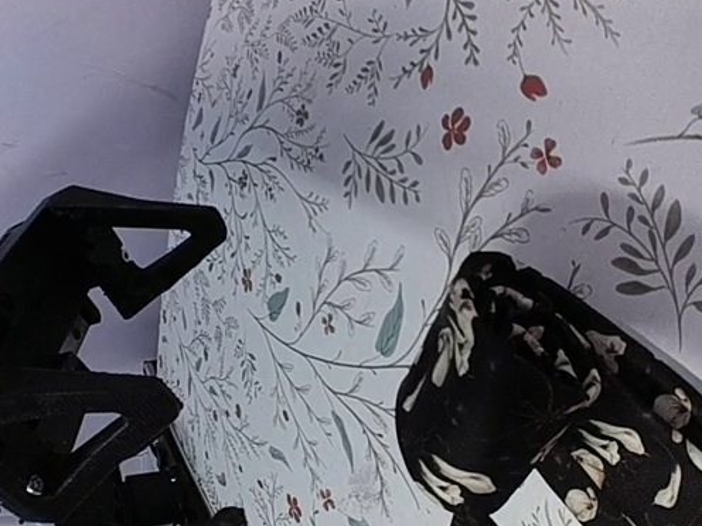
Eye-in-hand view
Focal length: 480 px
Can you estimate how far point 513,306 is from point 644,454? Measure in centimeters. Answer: The estimated distance from point 513,306 to point 644,454 is 5.9 centimetres.
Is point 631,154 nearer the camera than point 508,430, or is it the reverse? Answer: Checking point 631,154 against point 508,430, the one with less depth is point 508,430.
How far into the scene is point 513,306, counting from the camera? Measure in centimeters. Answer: The distance between the lens and point 513,306 is 13.5 centimetres.
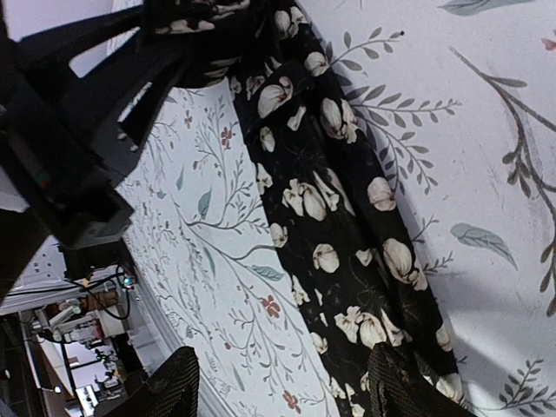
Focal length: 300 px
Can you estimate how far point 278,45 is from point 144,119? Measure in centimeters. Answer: The estimated distance from point 278,45 to point 144,119 is 7.1 centimetres.
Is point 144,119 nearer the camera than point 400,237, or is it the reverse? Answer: Checking point 144,119 against point 400,237, the one with less depth is point 400,237.
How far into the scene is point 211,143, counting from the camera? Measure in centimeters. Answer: The distance between the lens and point 211,143 is 18.9 centimetres.
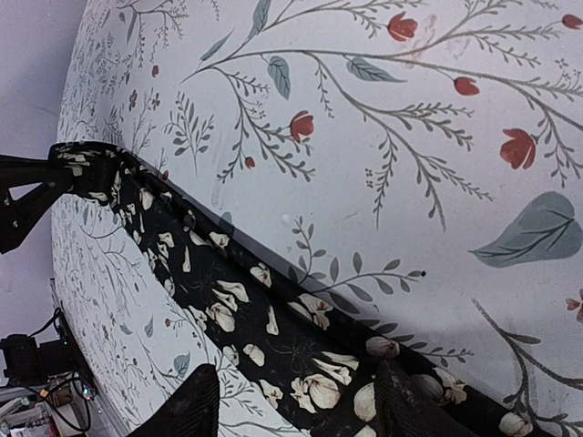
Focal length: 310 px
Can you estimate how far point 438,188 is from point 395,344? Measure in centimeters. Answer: The estimated distance from point 438,188 to point 395,344 is 5.4 centimetres.
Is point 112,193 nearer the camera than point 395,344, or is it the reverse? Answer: Checking point 112,193 against point 395,344, the one with less depth is point 395,344.
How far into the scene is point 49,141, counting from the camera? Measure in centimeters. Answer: The distance between the lens and point 49,141 is 48.6 centimetres.
